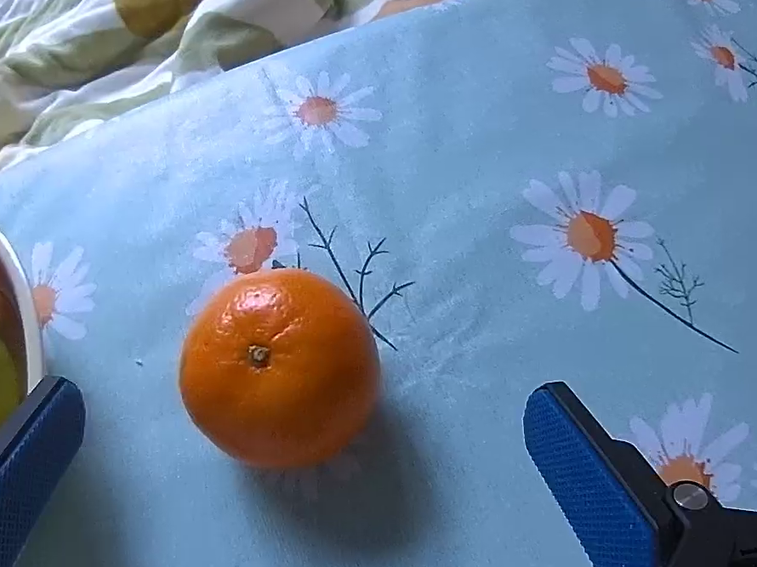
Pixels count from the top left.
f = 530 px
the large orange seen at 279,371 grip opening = 55 mm.
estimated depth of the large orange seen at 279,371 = 130 mm.
